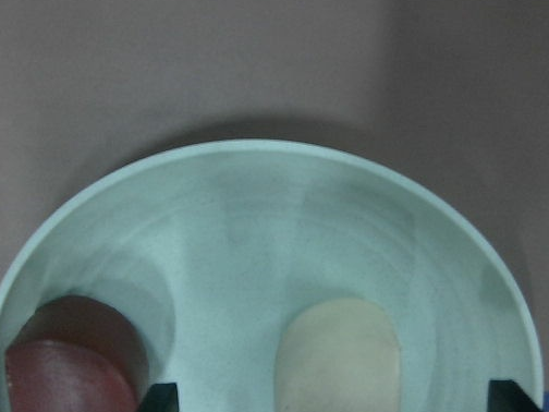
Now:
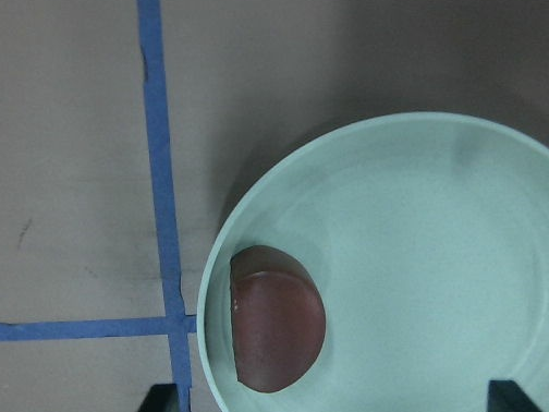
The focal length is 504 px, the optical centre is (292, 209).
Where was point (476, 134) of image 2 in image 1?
[349, 173]
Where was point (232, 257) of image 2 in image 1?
[37, 309]
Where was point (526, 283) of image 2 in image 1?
[426, 361]
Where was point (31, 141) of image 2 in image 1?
out of view
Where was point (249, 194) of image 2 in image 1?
[41, 234]
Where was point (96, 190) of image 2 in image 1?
out of view
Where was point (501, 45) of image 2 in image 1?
[397, 55]
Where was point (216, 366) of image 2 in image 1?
out of view
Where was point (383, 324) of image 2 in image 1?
[245, 399]
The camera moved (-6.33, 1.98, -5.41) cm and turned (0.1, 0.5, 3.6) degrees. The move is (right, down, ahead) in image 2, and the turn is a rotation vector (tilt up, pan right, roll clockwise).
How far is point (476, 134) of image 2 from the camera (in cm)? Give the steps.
In image 1: (349, 173)
Lens distortion: small
Without the rotation = (349, 173) rotated by (-0.1, -0.5, -3.6) degrees = (342, 171)
Shift in x = 342 - 476 = -134 px
Pixels from centre = 342 - 292 = 50 px
Depth = (focal length · move right - pixels from centre · move ahead) / shift = (504 · (-6.33) - 50 · (-5.41)) / (-134) = (-3190.32 - (-270.5)) / (-134) = -2919.82 / (-134) = 21.8 cm
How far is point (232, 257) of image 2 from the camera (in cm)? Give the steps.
In image 1: (37, 309)
Lens distortion: small
Without the rotation = (37, 309) rotated by (-0.1, -0.5, -3.6) degrees = (38, 326)
Shift in x = 38 - 232 = -194 px
Pixels from centre = 38 - 292 = -254 px
Depth = (focal length · move right - pixels from centre · move ahead) / shift = (504 · (-6.33) - (-254) · (-5.41)) / (-194) = (-3190.32 - 1374.14) / (-194) = -4564.46 / (-194) = 23.5 cm
